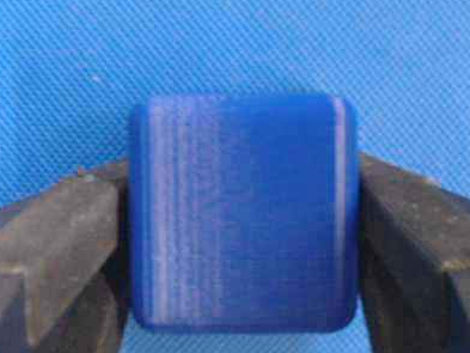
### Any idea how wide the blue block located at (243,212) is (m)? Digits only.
0.039

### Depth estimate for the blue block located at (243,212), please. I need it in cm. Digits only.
12.9

